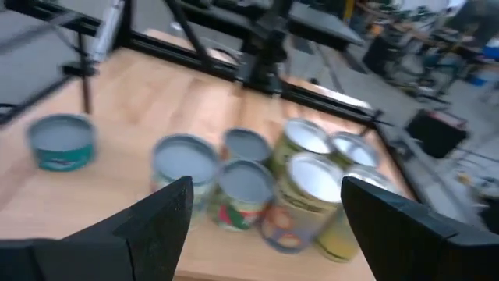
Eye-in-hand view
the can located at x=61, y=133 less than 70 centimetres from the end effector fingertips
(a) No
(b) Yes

b

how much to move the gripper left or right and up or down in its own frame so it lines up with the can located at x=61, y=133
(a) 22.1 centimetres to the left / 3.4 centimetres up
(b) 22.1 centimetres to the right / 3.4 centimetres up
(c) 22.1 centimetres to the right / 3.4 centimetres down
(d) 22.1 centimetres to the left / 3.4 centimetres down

d

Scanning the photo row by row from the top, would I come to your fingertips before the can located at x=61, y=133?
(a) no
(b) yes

a

